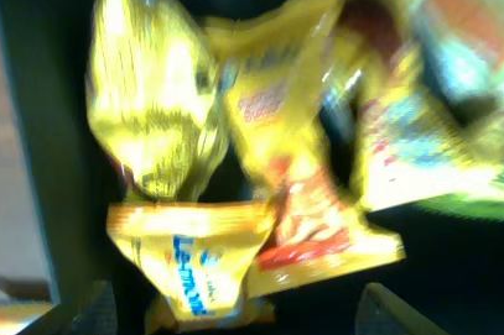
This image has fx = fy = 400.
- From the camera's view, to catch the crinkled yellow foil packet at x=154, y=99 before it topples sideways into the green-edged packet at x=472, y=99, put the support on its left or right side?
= right
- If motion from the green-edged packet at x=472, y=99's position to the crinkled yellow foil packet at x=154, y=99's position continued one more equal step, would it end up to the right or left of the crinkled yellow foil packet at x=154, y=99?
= left
